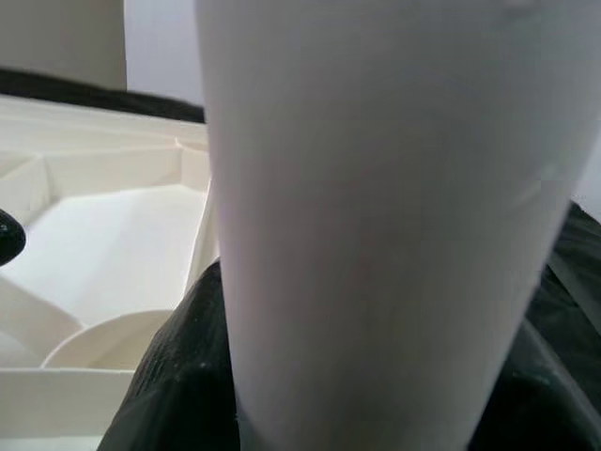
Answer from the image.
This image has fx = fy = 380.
How far off is the surface at x=436, y=168 from whoever took this picture?
Approximately 4.5cm

Taking depth into account, what's the distance between the surface at x=549, y=82 and the surface at x=450, y=145?
Approximately 1.4cm

Estimate depth: the surface at x=549, y=82.
Approximately 4.4cm

Find the distance between the surface at x=491, y=53 and the surface at x=368, y=73.
Approximately 1.4cm

Where along the depth axis is the surface at x=368, y=73, counting from the camera?
Approximately 4.1cm

Please give distance of the surface at x=271, y=126 from the surface at x=436, y=168.
Approximately 2.1cm

How far from the camera would you say the surface at x=450, y=145 is?
Approximately 4.4cm

Range to the surface at x=428, y=135?
Approximately 4.4cm

